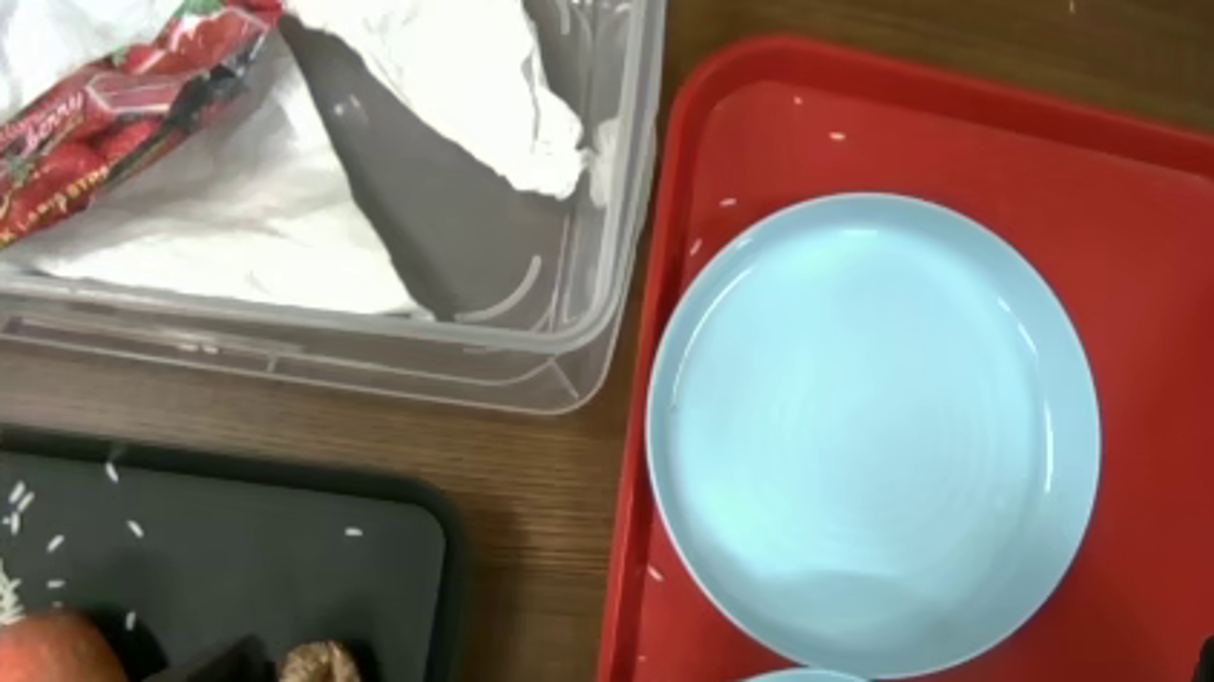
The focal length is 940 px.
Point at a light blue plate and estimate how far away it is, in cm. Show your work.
Pixel: (875, 447)
Edge pixels: (874, 197), (874, 677)
Size in the image = 677 − 197 = 480 px
Physical size ≈ 18.4 cm
Depth = focal length × physical size ÷ size in the image = 940 × 18.4 ÷ 480 = 36.0 cm
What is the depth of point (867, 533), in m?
0.368
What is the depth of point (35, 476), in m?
0.303
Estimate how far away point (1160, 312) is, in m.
0.418
